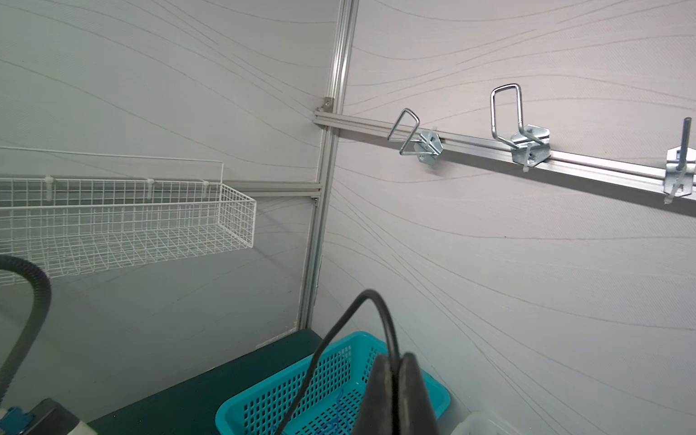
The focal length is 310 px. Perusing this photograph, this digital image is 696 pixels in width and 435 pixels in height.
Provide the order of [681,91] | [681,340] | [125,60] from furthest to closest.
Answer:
1. [125,60]
2. [681,340]
3. [681,91]

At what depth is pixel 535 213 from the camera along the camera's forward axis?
0.478m

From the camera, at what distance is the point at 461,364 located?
607 mm

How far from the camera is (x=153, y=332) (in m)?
0.699

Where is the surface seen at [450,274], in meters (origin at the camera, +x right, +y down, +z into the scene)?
(0.213, 0.108, 0.607)

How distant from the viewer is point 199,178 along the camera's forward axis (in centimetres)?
66.2

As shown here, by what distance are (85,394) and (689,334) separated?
3.193 feet

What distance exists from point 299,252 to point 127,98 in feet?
1.618

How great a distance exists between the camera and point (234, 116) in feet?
2.197

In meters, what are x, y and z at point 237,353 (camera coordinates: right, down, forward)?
(-0.268, 0.317, 0.847)

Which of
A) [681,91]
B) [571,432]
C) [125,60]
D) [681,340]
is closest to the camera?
[681,91]

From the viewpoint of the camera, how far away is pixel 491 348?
557 mm

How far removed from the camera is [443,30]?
576 millimetres

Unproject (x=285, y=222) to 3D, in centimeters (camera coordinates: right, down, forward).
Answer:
(-15.4, 0.8, 83.2)

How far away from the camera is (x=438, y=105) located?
597 mm

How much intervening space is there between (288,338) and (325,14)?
0.797m

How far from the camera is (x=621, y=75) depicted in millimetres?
375

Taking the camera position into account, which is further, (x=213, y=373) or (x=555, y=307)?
(x=213, y=373)

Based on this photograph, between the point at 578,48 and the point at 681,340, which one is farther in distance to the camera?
the point at 578,48

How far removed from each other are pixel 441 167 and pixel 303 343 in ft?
1.925

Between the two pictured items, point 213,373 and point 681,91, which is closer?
point 681,91

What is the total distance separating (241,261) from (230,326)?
0.156 meters

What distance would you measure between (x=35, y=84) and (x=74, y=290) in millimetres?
305
